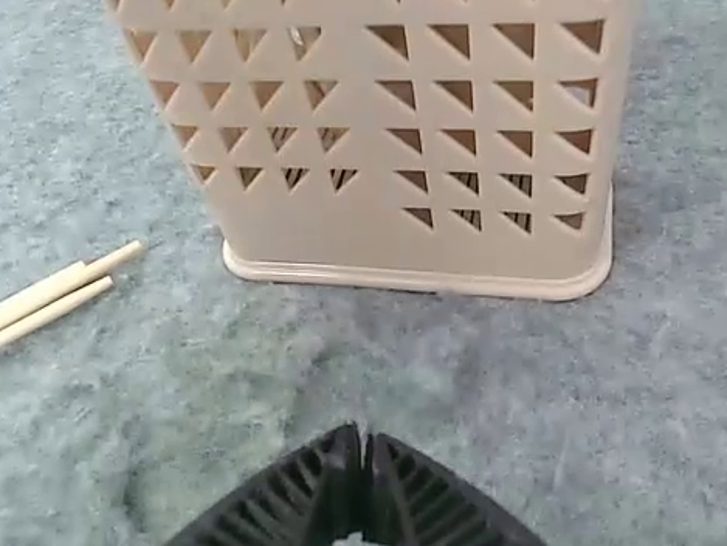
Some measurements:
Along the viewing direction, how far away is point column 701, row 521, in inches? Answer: 6.9in
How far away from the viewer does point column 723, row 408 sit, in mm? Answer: 195mm
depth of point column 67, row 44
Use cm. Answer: 40.4cm
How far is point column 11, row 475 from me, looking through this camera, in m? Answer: 0.222m
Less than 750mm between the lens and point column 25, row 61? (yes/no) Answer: yes
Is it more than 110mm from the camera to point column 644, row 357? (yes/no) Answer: yes
